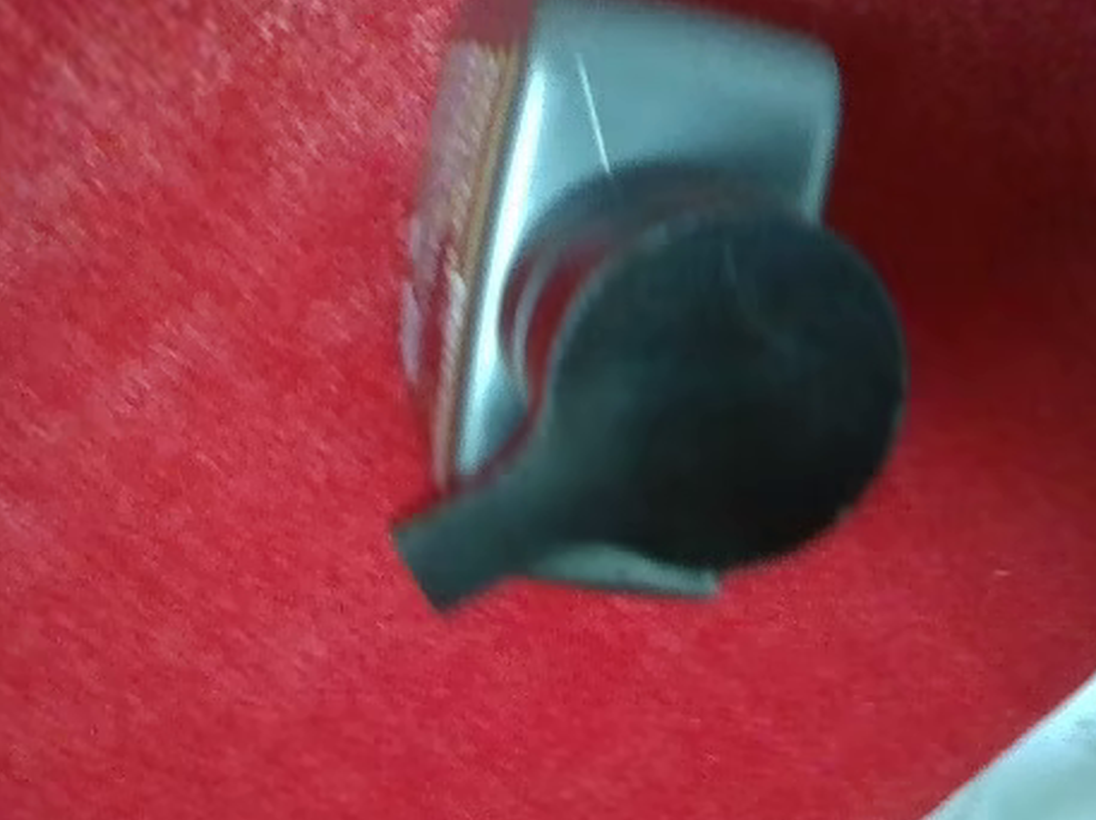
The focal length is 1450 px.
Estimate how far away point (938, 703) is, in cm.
29.1
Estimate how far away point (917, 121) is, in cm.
25.3
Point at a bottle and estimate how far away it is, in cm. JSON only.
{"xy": [658, 368], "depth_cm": 12.2}
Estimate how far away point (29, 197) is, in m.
0.238
